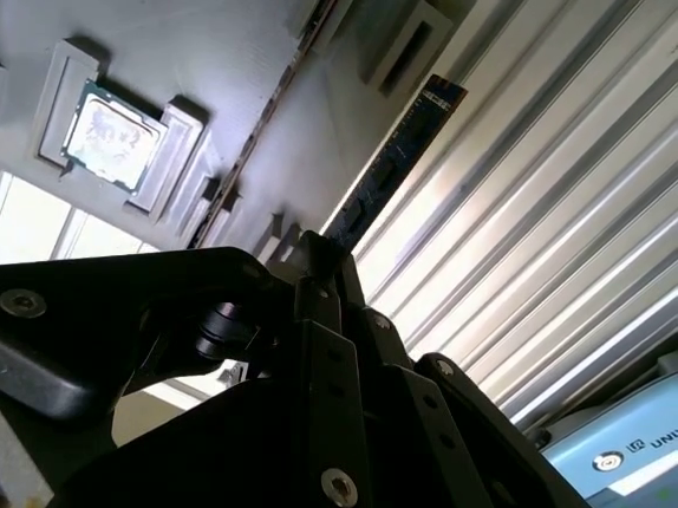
Prompt: wondering how long the ram near 393,167 is
No need to be exact.
Response: 2 in

Prompt: In terms of distance to the camera, which is greater: the ram near 393,167 or the holder near 177,147?
Response: The holder

Prompt: Say how far the ram near 393,167 is from the holder near 177,147. No need to be exact.
Response: 4 in

